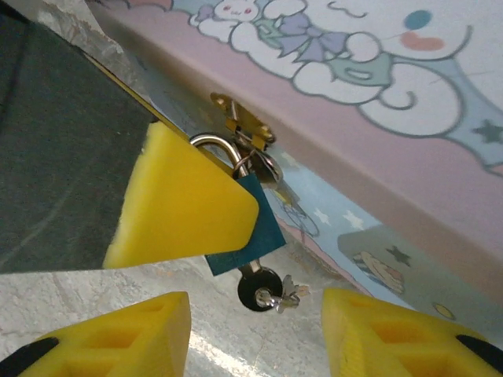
From the viewpoint of this photo, the padlock at (259, 232) is 3.7 in away.
In the tool frame, the up-or-down offset from the tool line to the padlock at (259, 232) is 0.8 in up.
